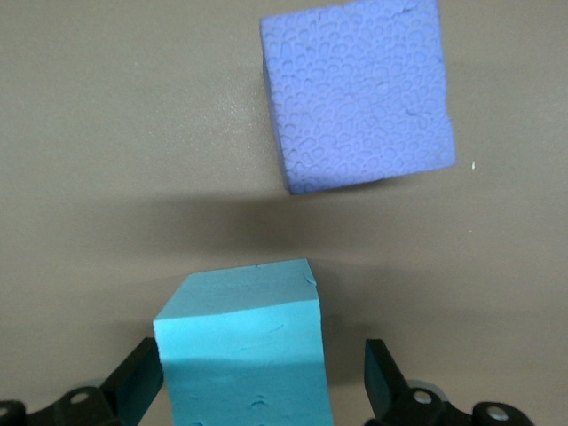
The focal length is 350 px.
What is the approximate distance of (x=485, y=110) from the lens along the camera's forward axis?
0.18 metres

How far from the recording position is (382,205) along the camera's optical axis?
0.599ft

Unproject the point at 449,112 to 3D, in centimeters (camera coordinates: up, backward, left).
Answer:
(5.4, -17.8, -8.5)

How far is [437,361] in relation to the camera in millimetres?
195

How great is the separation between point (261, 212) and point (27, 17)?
0.478 feet

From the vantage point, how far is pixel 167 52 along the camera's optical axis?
168 millimetres

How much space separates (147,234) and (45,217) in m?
0.05

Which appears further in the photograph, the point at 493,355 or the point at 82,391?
the point at 493,355

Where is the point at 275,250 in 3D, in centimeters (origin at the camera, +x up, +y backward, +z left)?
(-1.8, -18.3, 0.6)

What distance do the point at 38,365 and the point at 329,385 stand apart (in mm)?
160

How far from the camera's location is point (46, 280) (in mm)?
180

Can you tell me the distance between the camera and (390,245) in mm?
185

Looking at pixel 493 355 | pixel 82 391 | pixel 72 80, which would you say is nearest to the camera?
pixel 82 391

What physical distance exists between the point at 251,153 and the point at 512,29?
0.15m

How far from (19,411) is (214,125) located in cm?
13.3

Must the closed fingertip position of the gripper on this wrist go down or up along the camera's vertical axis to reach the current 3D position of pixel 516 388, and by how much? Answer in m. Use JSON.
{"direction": "down", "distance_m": 0.038}

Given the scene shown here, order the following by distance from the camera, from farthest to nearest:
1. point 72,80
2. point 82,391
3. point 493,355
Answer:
point 493,355 → point 72,80 → point 82,391

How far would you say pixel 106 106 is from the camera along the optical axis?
170mm

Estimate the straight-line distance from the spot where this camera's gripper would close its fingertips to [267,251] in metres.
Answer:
0.05

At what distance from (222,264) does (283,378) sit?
7.3 centimetres

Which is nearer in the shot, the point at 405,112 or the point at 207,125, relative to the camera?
the point at 405,112

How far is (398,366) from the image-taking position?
0.638 ft

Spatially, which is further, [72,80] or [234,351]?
[72,80]

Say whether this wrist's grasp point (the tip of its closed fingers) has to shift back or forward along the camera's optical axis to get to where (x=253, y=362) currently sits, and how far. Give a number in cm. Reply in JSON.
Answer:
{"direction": "back", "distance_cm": 3.7}

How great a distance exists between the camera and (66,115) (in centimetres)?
17.0

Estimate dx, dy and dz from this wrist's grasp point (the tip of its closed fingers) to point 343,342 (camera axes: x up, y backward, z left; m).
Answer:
(-0.008, -0.027, -0.042)

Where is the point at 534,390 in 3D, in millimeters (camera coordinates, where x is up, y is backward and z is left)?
(-102, -200, -145)
